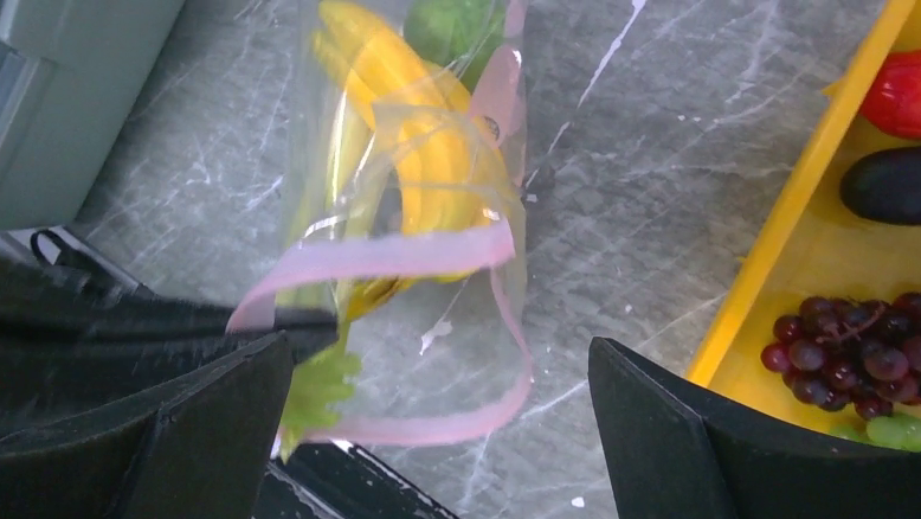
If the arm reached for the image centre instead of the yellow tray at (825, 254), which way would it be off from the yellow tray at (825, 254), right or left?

left

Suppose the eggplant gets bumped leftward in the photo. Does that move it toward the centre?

yes

